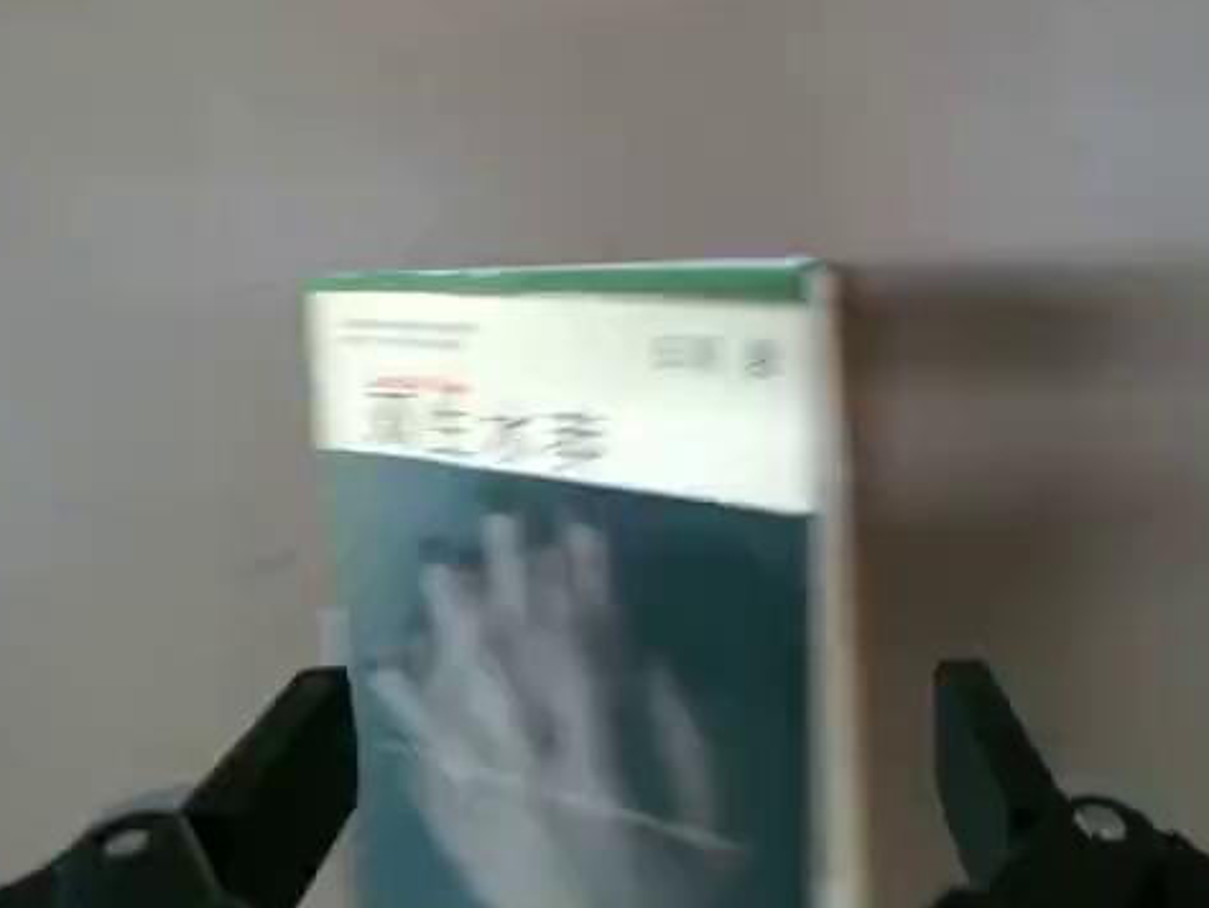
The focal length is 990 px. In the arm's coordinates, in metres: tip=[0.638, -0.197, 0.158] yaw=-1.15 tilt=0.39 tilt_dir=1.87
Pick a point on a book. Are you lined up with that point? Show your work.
Book: at (582, 465)
Where the gripper would land: (818, 522)
Error right in the picture ≈ -0.067 m
Error up in the picture ≈ 0.008 m
Picture right, in the arm's axes = (cos(yaw), sin(yaw)) = (cos(-1.15), sin(-1.15)) = (0.408, -0.913)
Picture up, in the arm's axes = (-sin(yaw), cos(yaw)) = (0.913, 0.408)
Move = error right × picture right + error up × picture up = -0.067 × (0.408, -0.913) + 0.008 × (0.913, 0.408) = (-0.020, 0.064) m
Target = tip + move = (0.638, -0.197) + (-0.020, 0.064) = (0.618, -0.133) m
Distance to move = √((-0.020)² + 0.064²) = 0.067 m
Lined up (within 0.02 m)? 0.067 ≥ 0.02, so no
